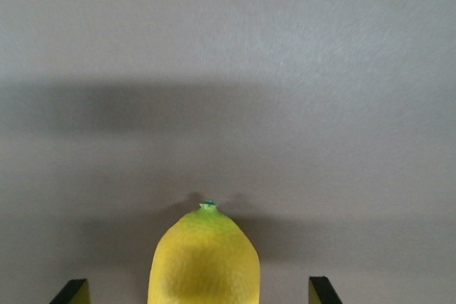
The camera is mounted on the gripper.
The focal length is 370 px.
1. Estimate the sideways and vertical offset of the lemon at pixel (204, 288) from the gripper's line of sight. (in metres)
right 0.001, down 0.009
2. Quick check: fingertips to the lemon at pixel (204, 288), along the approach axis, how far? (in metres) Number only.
0.012
